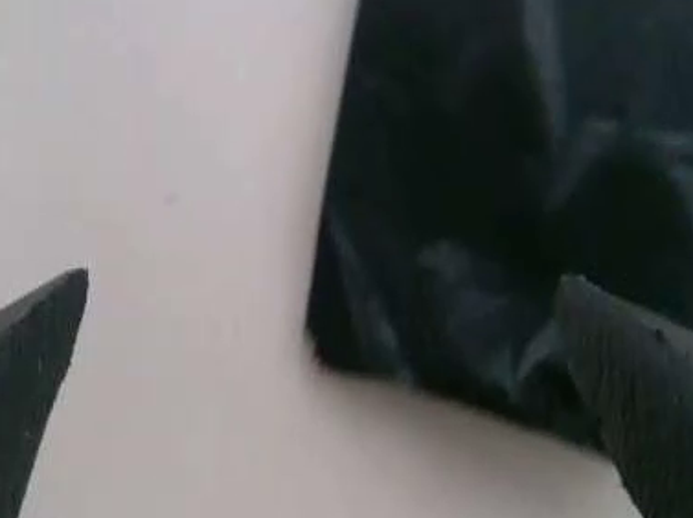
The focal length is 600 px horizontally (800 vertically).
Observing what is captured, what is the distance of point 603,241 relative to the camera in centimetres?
48.9

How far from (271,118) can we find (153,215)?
0.114m

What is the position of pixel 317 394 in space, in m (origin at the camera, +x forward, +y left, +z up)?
(0.516, 0.026, -0.089)

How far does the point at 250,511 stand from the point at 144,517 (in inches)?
3.69

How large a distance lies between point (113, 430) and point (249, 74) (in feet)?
0.831

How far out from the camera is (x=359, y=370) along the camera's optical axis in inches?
19.60

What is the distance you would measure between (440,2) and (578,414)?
0.265 m

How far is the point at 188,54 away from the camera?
475mm

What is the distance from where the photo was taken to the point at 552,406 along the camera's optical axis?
495mm

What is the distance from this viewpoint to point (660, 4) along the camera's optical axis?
0.482 meters

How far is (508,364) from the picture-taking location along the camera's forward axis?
0.494 metres

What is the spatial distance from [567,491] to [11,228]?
517 millimetres

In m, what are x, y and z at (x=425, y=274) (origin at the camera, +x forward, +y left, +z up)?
(0.493, -0.063, -0.011)

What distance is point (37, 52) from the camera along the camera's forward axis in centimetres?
45.5

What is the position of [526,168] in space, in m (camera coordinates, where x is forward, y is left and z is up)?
(0.485, -0.138, 0.052)

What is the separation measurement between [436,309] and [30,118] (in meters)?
0.349

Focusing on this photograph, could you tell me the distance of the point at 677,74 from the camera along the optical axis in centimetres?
48.4

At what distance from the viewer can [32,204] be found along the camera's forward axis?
46.2cm
